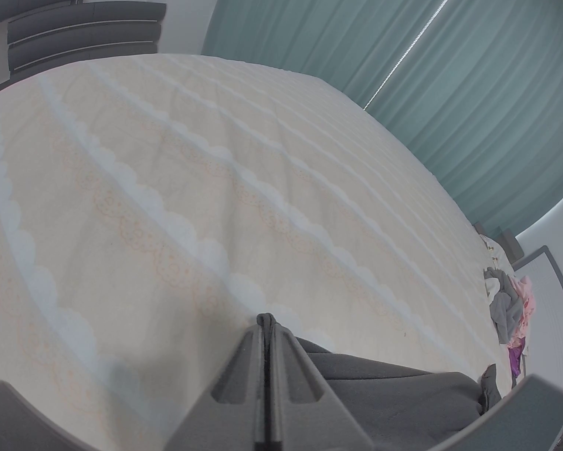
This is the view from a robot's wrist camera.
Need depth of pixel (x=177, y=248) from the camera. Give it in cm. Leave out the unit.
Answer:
9.7
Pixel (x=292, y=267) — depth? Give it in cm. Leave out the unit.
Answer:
12.7
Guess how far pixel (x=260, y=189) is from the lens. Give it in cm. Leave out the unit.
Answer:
15.6
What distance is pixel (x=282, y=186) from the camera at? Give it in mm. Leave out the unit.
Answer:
171
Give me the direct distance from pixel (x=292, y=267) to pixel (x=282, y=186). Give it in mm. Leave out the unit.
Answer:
77
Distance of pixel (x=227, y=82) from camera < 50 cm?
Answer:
yes
